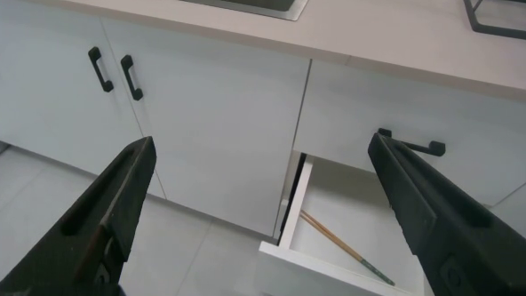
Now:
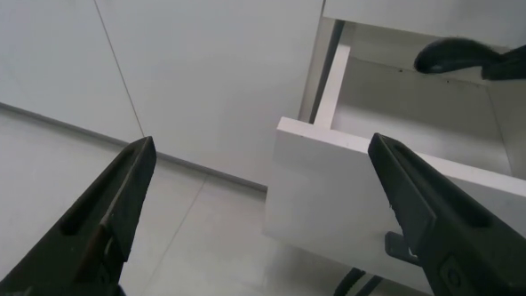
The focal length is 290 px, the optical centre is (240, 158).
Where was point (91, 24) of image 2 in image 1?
[131, 128]
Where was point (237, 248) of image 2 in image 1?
[236, 279]
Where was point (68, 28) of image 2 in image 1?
[112, 127]
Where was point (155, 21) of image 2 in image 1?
[179, 135]
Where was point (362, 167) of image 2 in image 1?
[306, 273]
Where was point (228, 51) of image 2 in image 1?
[231, 157]
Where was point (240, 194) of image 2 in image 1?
[238, 234]
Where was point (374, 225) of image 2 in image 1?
[318, 295]
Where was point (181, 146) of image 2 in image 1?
[193, 201]
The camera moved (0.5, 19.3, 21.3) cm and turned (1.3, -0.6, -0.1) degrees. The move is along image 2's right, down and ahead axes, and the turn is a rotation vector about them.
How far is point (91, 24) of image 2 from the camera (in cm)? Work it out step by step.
Same point in image 1: (131, 128)
Lens distortion: small
With the camera's turn undone = (131, 128) rotated by (-1.3, 0.6, 0.1) degrees = (135, 135)
Parallax in y = 135 - 24 = 111 px
Pixels from centre = 135 - 158 = -23 px
Depth = (focal length * move down - pixels from centre * move ahead) / parallax = (290 * 19.3 - (-23) * 21.3) / 111 = (5597 - (-489.9)) / 111 = 6086.9 / 111 = 54.8 cm
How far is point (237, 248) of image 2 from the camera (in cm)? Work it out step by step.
Same point in image 1: (236, 279)
Lens distortion: small
With the camera's turn undone = (236, 279) rotated by (-1.3, 0.6, 0.1) degrees = (239, 287)
Parallax in y = 287 - 248 = 39 px
Pixels from centre = 287 - 158 = 129 px
Depth = (focal length * move down - pixels from centre * move ahead) / parallax = (290 * 19.3 - 129 * 21.3) / 39 = (5597 - 2747.7) / 39 = 2849.3 / 39 = 73.1 cm
